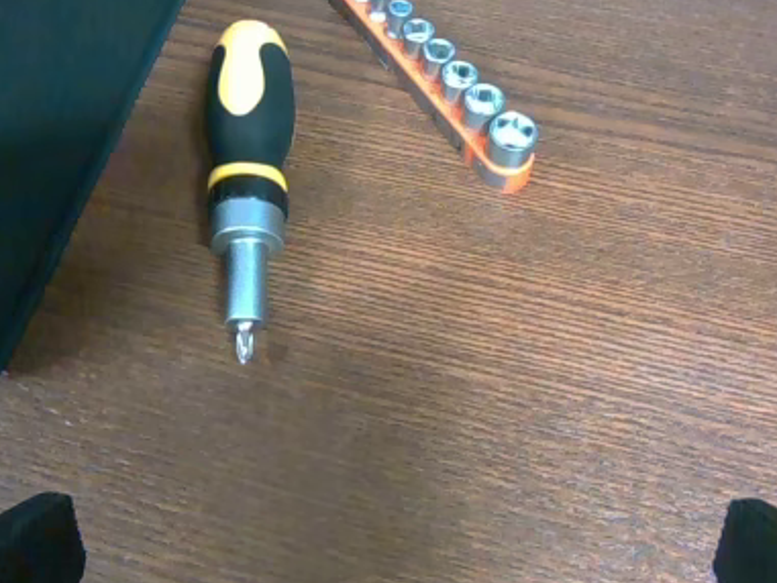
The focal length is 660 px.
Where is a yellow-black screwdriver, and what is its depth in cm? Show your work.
Location: (247, 149)
Endpoints: (209, 191), (288, 191)
Size in the image = 288 - 209 = 79 px
Physical size ≈ 2.4 cm
Distance = focal length * physical size / size in the image = 660 * 2.4 / 79 = 20.1 cm
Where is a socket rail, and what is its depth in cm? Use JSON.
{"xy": [431, 60], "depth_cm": 23.6}
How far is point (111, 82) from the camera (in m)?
0.23
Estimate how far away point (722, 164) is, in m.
0.24
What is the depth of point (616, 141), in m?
0.24
